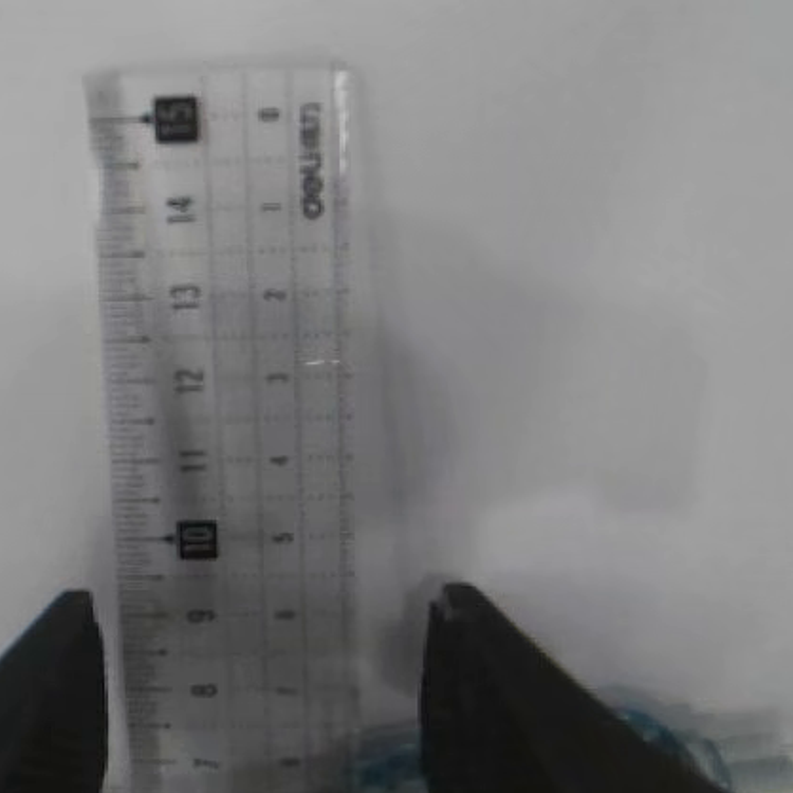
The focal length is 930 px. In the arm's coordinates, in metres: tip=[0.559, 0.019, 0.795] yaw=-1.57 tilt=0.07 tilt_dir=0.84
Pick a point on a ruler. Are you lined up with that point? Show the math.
Ruler: pixel (222, 217)
Where the gripper would land: (258, 612)
Error right in the picture ≈ -0.005 m
Error up in the picture ≈ 0.050 m
Picture right, in the arm's axes = (cos(yaw), sin(yaw)) = (cos(-1.57), sin(-1.57)) = (0.001, -1.000)
Picture up, in the arm's axes = (-sin(yaw), cos(yaw)) = (1.000, 0.001)
Move = error right × picture right + error up × picture up = -0.005 × (0.001, -1.000) + 0.050 × (1.000, 0.001) = (0.050, 0.005) m
Target = tip + move = (0.559, 0.019) + (0.050, 0.005) = (0.609, 0.024) m
Distance to move = √(0.050² + 0.005²) = 0.050 m
Lined up (within 0.02 m)? 0.050 ≥ 0.02, so no
